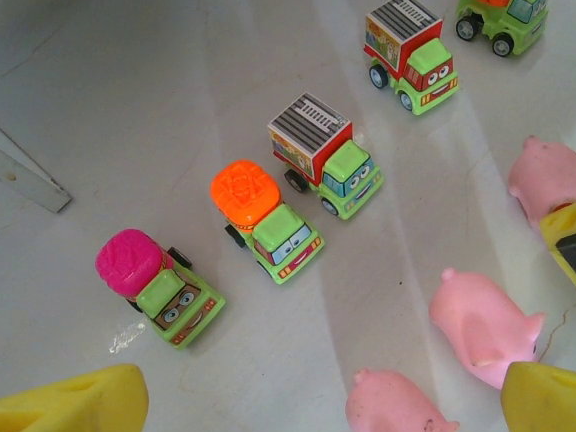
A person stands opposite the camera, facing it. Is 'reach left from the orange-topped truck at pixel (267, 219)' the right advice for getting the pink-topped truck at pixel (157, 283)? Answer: no
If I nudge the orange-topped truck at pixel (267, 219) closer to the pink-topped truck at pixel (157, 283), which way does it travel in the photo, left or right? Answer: left
